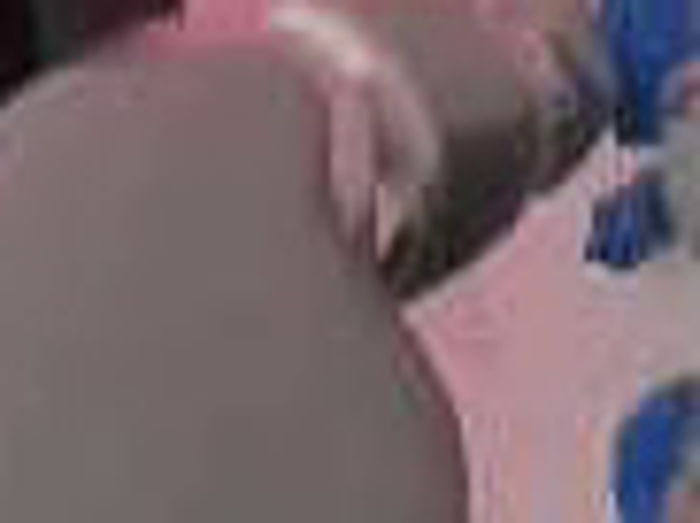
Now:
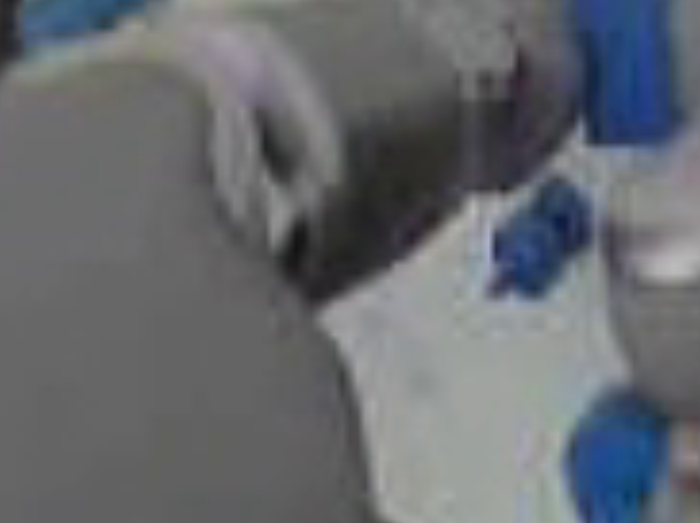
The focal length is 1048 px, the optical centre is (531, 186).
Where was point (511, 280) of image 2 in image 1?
[599, 258]
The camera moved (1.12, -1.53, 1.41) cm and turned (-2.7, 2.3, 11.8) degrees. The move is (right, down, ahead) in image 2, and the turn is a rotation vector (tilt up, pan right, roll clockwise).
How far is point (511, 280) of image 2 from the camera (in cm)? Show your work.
Match in image 1: (599, 258)
Lens distortion: too large to triangulate
Estimated depth ≈ 19.1 cm
